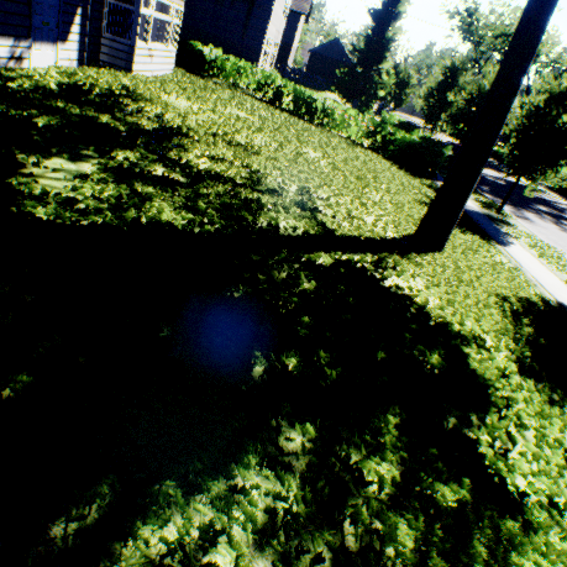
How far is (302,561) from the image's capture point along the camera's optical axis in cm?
261

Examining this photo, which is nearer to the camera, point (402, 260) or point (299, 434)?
point (299, 434)

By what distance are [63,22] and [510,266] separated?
14617 mm

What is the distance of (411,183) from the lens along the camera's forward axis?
18110 millimetres

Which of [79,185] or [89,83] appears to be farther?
[89,83]

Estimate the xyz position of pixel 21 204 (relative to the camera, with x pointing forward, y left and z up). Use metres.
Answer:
(4.19, 2.90, 0.88)

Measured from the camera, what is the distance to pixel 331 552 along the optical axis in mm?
2762

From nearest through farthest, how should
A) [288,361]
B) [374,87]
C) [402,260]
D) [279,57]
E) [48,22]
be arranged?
[288,361] < [402,260] < [48,22] < [374,87] < [279,57]

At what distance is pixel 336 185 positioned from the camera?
11.4 metres

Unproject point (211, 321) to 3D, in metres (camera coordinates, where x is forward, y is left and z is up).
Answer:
(3.89, 0.71, -0.36)

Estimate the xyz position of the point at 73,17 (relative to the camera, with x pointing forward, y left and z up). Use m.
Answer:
(10.20, 5.87, 7.43)

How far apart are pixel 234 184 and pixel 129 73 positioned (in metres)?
8.13

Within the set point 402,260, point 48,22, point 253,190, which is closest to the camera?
point 253,190

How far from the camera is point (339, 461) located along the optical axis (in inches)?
131

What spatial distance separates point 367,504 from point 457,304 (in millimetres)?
5386

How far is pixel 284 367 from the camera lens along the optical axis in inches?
152

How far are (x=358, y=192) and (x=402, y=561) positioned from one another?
10.2 m

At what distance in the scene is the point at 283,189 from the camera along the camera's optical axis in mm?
8614

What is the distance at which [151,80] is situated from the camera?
12.9 metres

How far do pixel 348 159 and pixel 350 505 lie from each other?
14878 millimetres

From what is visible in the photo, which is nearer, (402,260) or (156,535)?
(156,535)

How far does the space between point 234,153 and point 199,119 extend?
2589mm

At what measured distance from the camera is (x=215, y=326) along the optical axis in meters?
3.94
